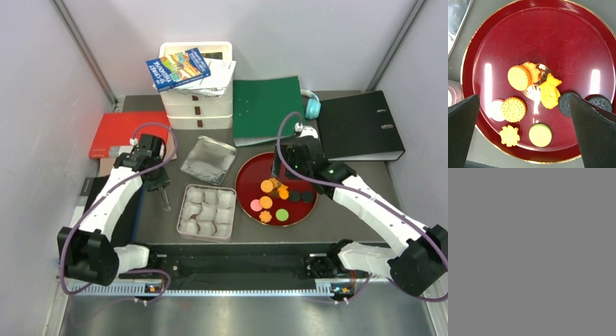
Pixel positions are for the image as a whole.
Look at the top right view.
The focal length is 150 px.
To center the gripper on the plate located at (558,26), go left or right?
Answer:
Right
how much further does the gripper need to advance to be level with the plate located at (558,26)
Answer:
16.6 centimeters
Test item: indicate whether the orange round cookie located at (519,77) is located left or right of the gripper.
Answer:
Left
